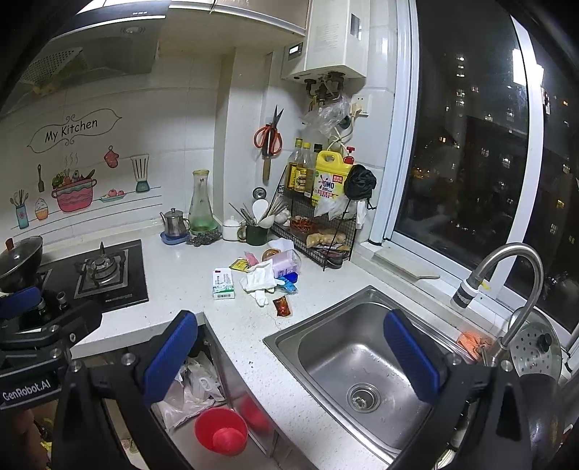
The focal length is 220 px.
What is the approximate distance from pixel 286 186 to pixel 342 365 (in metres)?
0.703

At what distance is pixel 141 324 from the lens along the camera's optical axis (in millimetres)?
415

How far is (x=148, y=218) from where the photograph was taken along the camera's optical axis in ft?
2.579

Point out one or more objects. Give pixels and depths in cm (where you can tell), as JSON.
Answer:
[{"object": "yellow sachet", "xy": [239, 265], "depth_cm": 69.7}, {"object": "steel sink", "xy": [326, 358], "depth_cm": 57.8}, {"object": "red-brown sauce packet", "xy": [281, 306], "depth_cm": 54.3}, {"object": "curved tap", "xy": [535, 282]}, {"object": "red bin", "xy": [221, 430], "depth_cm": 72.0}]

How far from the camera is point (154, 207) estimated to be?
78.7cm

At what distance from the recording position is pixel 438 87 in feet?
1.454

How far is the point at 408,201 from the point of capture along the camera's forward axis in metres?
0.664

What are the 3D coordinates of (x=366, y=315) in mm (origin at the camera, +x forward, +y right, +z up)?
(604, 220, -202)

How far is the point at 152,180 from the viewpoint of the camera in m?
0.734

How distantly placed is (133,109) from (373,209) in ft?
3.212

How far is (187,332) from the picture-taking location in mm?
96

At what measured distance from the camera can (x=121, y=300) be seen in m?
0.455

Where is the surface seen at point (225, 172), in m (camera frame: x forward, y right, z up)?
(0.784, -0.251, 0.288)

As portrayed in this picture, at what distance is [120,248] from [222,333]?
584 mm

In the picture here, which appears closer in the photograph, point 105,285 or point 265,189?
point 105,285

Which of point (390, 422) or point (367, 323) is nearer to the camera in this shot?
point (390, 422)

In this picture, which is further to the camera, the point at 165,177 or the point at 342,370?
the point at 165,177

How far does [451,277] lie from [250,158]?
84.9cm
